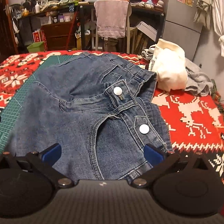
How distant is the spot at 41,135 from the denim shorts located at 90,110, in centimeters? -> The distance from the denim shorts located at 90,110 to the spot at 41,135 is 10.4 cm.
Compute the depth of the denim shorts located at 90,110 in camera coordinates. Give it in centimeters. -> The distance from the camera to the denim shorts located at 90,110 is 24.0 cm.
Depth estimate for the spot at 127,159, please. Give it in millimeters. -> Along the camera's viewing axis, the spot at 127,159 is 192 mm out.
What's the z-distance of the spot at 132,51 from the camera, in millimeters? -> The camera is separated from the spot at 132,51 by 1460 mm.
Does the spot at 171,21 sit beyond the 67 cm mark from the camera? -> yes
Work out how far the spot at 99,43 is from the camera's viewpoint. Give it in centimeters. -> From where the picture was taken, the spot at 99,43 is about 174.6 cm away.
